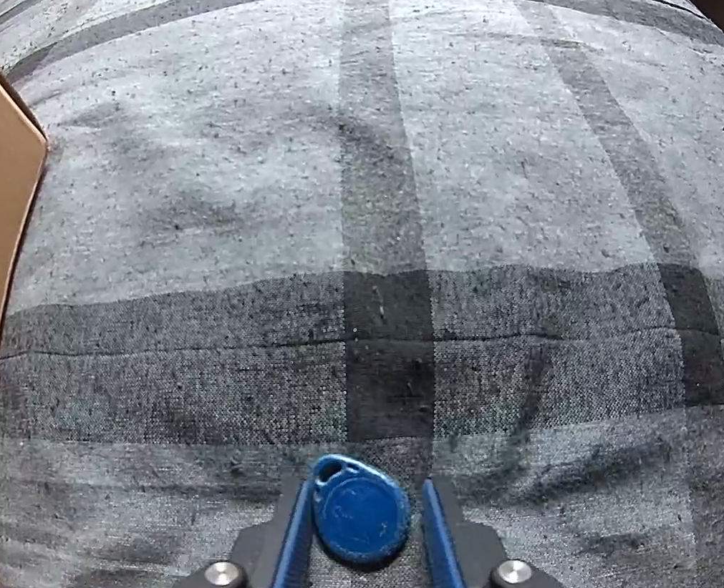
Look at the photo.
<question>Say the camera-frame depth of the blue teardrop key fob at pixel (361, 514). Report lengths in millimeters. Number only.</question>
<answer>106</answer>
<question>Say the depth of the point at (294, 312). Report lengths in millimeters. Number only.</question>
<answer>142</answer>
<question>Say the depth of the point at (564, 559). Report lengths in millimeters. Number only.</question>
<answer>98</answer>
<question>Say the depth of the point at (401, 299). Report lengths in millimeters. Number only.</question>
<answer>141</answer>
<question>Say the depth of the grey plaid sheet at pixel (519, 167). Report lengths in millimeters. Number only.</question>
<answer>168</answer>
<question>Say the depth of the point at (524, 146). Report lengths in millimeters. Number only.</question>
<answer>174</answer>
